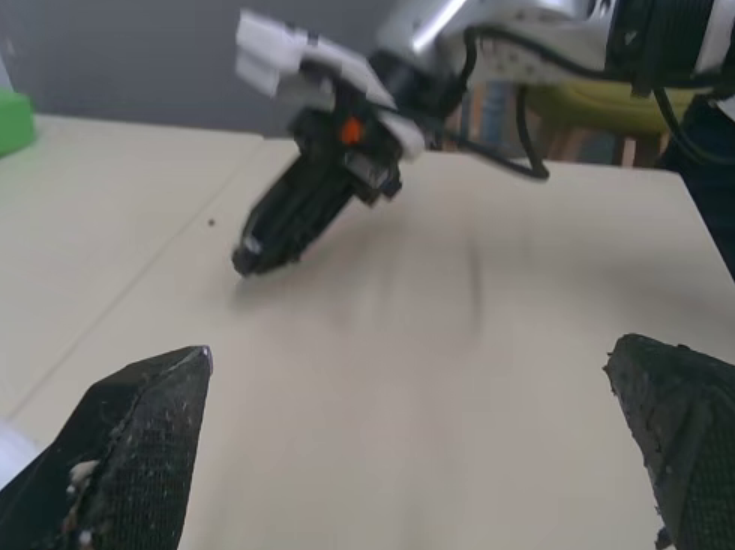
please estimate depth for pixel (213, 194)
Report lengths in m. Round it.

0.49

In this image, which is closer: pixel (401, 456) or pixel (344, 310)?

pixel (401, 456)

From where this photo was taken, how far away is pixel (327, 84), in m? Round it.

0.28

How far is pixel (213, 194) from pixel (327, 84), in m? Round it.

0.24

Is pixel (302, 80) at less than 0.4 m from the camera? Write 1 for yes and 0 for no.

1

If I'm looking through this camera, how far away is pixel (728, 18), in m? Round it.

0.26

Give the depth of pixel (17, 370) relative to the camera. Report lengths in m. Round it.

0.32

